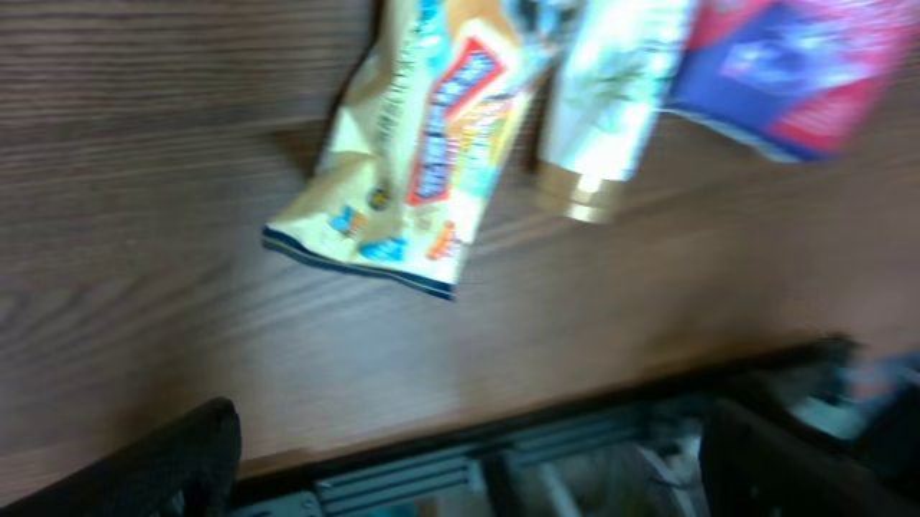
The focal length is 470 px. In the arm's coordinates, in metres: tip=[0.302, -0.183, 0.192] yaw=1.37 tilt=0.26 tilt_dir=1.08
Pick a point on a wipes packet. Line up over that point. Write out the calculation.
Wipes packet: pixel (381, 220)
Spot straight below the gripper: (381, 166)
Gap right in the image ≈ -0.002 m
Gap up in the image ≈ -0.029 m
Image right, in the arm's axes = (cos(yaw), sin(yaw)) = (cos(1.37), sin(1.37)) = (0.199, 0.980)
Image up, in the arm's axes = (-sin(yaw), cos(yaw)) = (-0.980, 0.199)
Move = gap right × image right + gap up × image up = -0.002 × (0.199, 0.980) + (-0.029) × (-0.980, 0.199) = (0.028, -0.008) m
Goal = tip + move = (0.302, -0.183) + (0.028, -0.008) = (0.330, -0.191) m
Distance to move = √(0.028² + (-0.008)²) = 0.029 m
Lined up before the move (within 0.02 m)? 0.029 ≥ 0.02, so no
